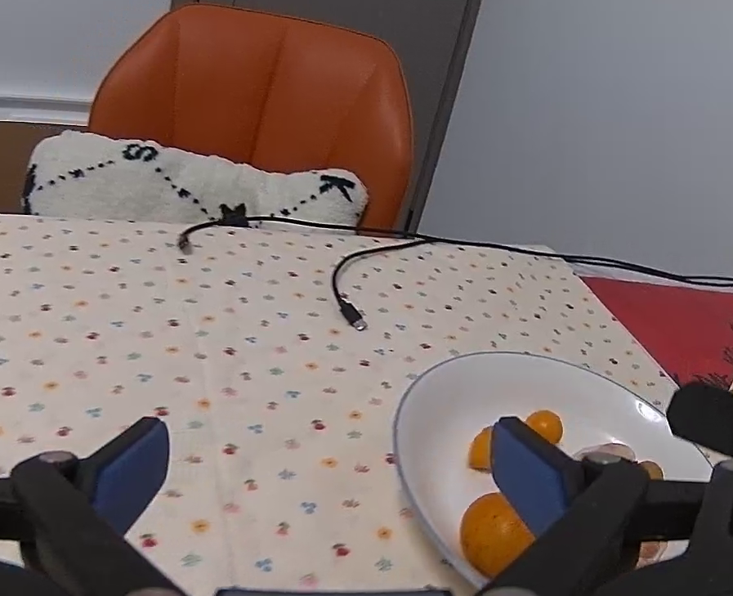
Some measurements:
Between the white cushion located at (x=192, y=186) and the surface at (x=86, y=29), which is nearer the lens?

Should be the white cushion located at (x=192, y=186).

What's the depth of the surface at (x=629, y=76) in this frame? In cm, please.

Depth: 112.7 centimeters.

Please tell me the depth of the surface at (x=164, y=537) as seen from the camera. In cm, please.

It's 24.6 centimeters away.

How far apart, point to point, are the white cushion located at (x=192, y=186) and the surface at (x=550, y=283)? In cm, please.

I'd say 46.8 centimeters.

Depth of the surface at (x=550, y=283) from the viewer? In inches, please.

The camera is 23.1 inches from the surface at (x=550, y=283).

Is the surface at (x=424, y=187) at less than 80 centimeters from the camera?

no

